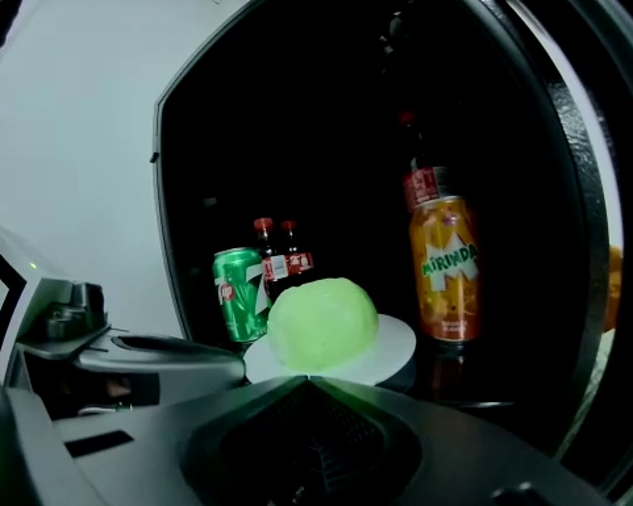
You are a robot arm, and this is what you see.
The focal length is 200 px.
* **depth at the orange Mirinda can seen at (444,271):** 13.5 centimetres
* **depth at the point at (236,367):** 12.4 centimetres
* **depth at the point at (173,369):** 9.3 centimetres
